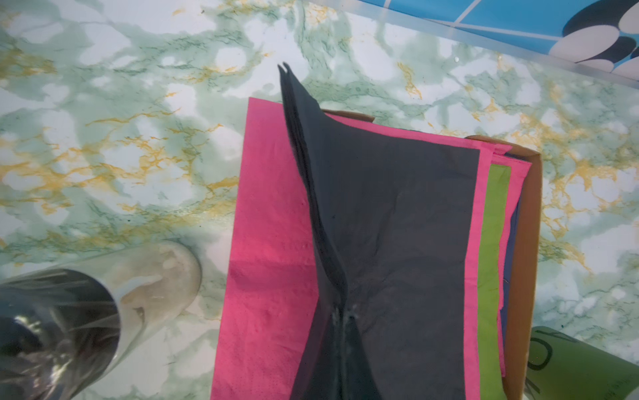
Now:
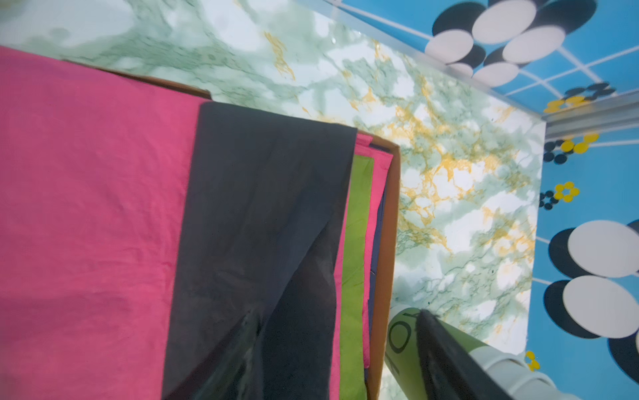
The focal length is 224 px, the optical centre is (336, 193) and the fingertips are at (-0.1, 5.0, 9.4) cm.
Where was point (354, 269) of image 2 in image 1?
[489, 274]
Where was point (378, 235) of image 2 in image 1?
[512, 243]
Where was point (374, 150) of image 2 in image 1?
[510, 158]
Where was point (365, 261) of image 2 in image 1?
[499, 268]
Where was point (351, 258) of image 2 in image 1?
[486, 263]
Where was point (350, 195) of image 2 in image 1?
[486, 202]
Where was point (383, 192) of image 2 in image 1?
[518, 200]
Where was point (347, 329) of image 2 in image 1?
[483, 333]
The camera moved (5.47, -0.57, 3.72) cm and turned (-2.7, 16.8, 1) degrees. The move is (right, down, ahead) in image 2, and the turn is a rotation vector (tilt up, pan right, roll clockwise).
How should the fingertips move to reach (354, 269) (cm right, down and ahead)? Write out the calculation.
Match in image 1: (489, 274)
Lens distortion: small
Without the rotation = (489, 274) rotated by (2.7, -16.8, -1) degrees = (406, 251)
Parallax in x = 406 - 354 = 52 px
Pixels from centre = 406 - 336 = 70 px
Depth = (focal length × move right - pixels from centre × move ahead) / parallax = (224 × 5.47 - 70 × 3.72) / 52 = (1225.28 - 260.4) / 52 = 964.88 / 52 = 18.6 cm
Right of the camera ≈ 1.5 cm
Down from the camera ≈ 6.0 cm
Offset = (right, down, depth) - fingertips = (1.5, 6.0, 18.6) - (-0.1, 5.0, 9.4) = (1.6, 1.0, 9.2) cm
Between the fingers? no
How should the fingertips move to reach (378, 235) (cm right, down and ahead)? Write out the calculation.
Match in image 1: (512, 243)
Lens distortion: small
Without the rotation = (512, 243) rotated by (2.7, -16.8, -1) degrees = (423, 223)
Parallax in x = 423 - 378 = 45 px
Pixels from centre = 423 - 336 = 87 px
Depth = (focal length × move right - pixels from centre × move ahead) / parallax = (224 × 5.47 - 87 × 3.72) / 45 = (1225.28 - 323.64) / 45 = 901.64 / 45 = 20.0 cm
Right of the camera ≈ 3.7 cm
Down from the camera ≈ 3.5 cm
Offset = (right, down, depth) - fingertips = (3.7, 3.5, 20.0) - (-0.1, 5.0, 9.4) = (3.8, -1.5, 10.6) cm
Between the fingers? no
